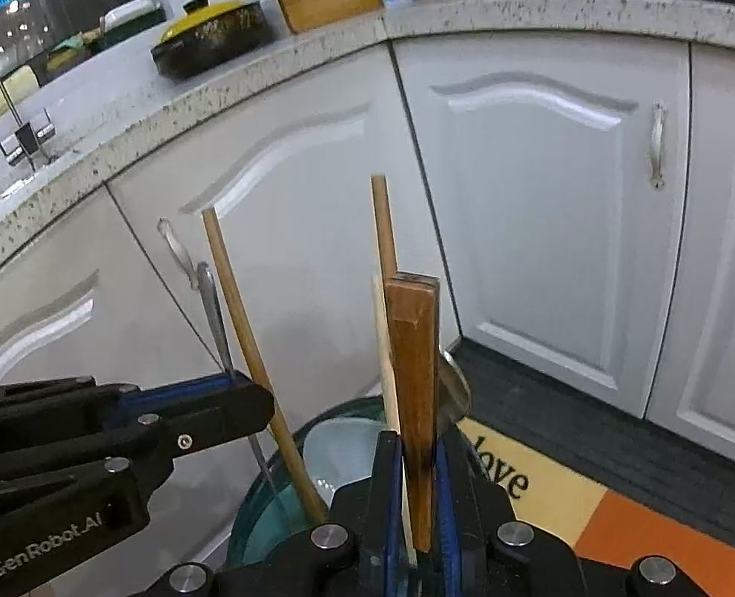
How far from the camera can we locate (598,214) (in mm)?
567

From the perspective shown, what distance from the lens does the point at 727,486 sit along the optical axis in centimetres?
58.8

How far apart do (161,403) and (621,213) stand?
1.924 ft

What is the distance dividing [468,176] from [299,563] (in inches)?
28.09

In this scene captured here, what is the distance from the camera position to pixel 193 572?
0.068 m

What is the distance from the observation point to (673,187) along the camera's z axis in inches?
17.85

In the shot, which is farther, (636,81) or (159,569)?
(159,569)

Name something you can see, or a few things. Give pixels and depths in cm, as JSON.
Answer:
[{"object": "wooden-handled utensil", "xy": [415, 366], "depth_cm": 10.2}]

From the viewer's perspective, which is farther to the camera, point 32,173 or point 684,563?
point 32,173

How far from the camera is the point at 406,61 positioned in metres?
0.649

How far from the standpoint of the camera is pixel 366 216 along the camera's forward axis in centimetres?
74.7

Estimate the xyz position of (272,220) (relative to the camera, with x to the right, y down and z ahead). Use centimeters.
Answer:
(-13.4, -11.0, 63.0)

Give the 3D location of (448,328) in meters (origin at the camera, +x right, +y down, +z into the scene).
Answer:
(0.180, 0.068, 1.009)

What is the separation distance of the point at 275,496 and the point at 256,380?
63mm

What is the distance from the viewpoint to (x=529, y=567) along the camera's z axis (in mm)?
66

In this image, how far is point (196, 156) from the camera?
0.522 meters

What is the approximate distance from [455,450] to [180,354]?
56.3 cm

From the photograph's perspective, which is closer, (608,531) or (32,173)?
(608,531)
